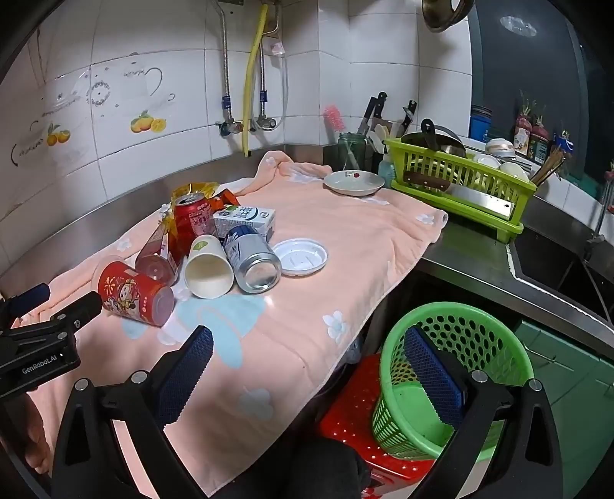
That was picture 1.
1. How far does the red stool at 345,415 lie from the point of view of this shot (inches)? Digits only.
16.7
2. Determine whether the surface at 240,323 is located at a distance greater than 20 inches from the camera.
Nope.
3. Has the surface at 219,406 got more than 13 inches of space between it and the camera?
Nope.
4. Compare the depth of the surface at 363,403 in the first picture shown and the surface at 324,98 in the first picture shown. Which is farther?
surface at 324,98 in the first picture shown
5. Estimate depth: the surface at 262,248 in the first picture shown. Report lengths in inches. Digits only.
12.1
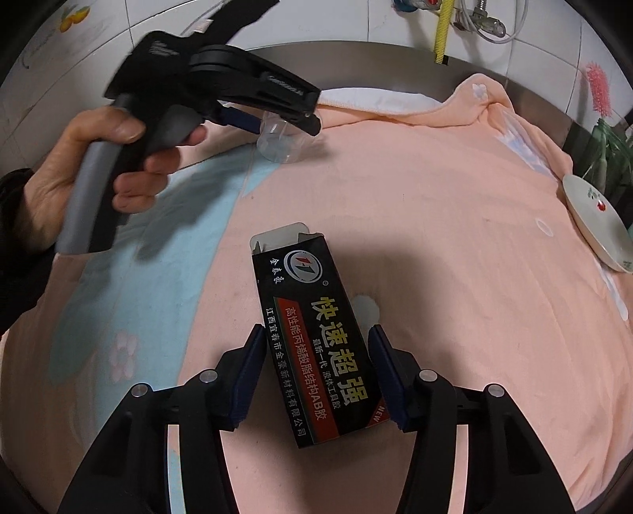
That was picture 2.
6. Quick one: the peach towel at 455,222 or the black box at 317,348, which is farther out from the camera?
peach towel
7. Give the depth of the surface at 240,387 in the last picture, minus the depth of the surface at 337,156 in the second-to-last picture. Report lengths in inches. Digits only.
-27.8
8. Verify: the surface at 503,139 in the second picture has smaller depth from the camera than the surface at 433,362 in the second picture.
Nope.
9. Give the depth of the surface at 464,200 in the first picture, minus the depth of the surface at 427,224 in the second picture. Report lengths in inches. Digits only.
11.9
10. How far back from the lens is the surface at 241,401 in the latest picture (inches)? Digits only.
2.8
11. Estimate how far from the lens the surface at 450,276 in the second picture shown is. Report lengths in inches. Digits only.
5.7
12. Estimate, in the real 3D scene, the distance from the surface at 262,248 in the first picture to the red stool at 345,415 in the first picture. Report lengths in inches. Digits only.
15.4
